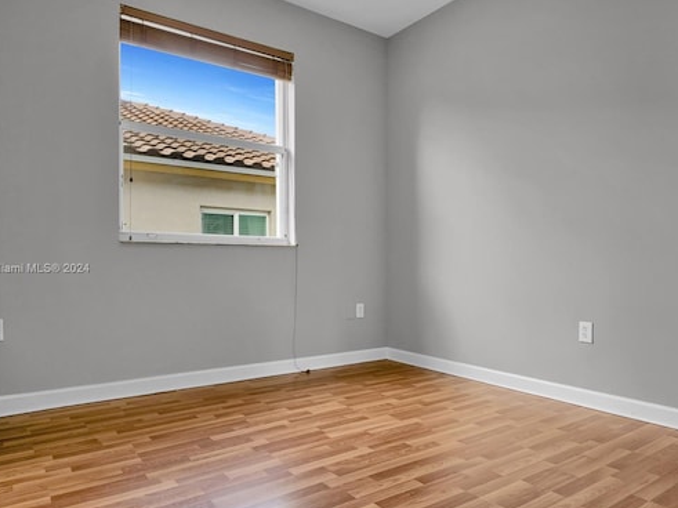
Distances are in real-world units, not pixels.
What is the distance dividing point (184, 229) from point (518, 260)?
2.04 metres

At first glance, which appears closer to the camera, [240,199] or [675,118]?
[675,118]

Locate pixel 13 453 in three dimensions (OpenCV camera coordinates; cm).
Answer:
(-130, 80, 206)

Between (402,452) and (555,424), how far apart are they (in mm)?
841

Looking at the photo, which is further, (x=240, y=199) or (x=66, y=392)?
(x=240, y=199)

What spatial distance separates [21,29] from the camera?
267 cm

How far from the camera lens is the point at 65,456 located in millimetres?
2027

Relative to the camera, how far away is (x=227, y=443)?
2149mm

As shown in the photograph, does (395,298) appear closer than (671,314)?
No

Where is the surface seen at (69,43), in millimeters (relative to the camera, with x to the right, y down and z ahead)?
(-1421, -1111, 2794)

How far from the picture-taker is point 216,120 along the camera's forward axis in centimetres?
335

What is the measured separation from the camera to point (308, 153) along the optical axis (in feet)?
12.0

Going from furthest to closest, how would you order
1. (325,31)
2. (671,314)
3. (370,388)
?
(325,31) → (370,388) → (671,314)

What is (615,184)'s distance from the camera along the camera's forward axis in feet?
8.48

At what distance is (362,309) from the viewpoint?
3909 millimetres

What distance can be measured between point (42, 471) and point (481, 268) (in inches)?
101

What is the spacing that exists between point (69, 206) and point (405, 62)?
2.55 metres

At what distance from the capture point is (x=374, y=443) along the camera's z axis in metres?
2.14

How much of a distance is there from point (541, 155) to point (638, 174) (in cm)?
58

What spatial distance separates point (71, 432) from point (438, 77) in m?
3.10

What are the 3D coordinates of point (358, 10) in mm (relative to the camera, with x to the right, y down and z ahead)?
(139, -1721, 3678)

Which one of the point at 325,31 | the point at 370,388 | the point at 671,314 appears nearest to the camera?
the point at 671,314

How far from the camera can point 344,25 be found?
12.7 ft
